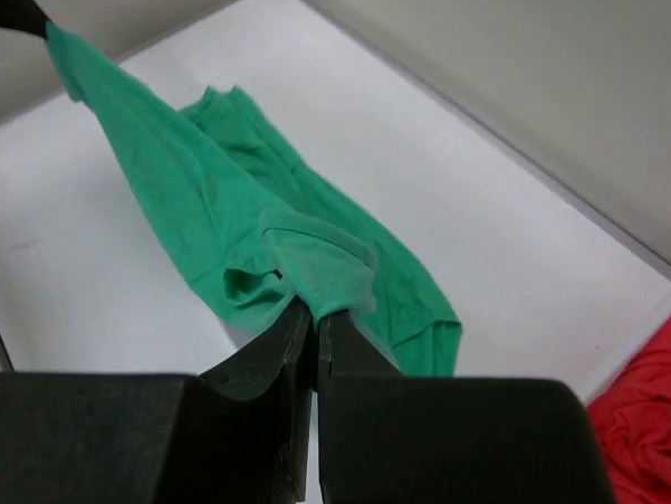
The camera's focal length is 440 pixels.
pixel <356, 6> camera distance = 0.76 m
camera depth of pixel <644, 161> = 0.51 m
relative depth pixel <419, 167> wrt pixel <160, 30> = -0.23 m
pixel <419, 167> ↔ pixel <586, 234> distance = 0.24 m
